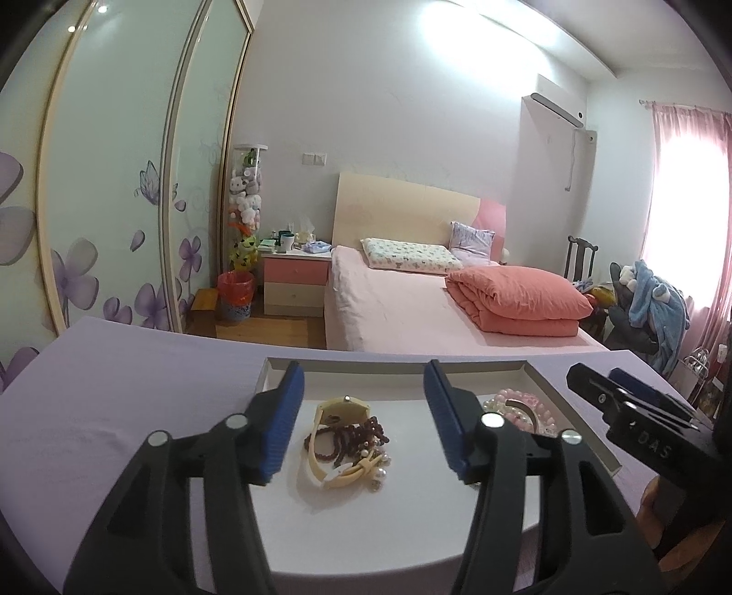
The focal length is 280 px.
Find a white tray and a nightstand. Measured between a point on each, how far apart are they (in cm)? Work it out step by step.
White tray: at (352, 529), depth: about 14.6 cm
Nightstand: at (296, 275), depth: about 184.0 cm
Offset in the image plane: about 55.1 cm
Depth offset = 184.0 - 14.6 = 169.4 cm
Total distance = sqrt(offset in the image plane^2 + depth offset^2) = sqrt(55.1^2 + 169.4^2) = 178.1 cm
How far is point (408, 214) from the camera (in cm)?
208.7
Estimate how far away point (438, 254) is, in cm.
194.7
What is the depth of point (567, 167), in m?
2.168
